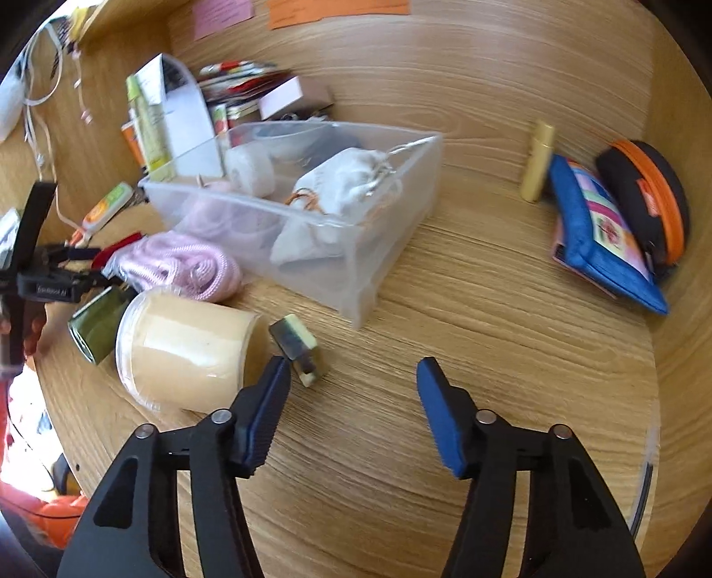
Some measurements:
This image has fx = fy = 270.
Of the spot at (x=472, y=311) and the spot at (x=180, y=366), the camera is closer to the spot at (x=180, y=366).
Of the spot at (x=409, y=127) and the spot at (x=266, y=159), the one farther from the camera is the spot at (x=409, y=127).
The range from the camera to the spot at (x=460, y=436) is 6.8 centimeters.
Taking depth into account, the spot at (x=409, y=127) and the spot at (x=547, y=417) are 35.6 centimeters apart.
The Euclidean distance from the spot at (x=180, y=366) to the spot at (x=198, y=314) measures 2.5 centimeters.
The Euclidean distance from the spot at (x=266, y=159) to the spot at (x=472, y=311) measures 21.7 centimeters.
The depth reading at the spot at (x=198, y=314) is 11.1 centimeters.
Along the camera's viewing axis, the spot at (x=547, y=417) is 12.0 centimeters out.
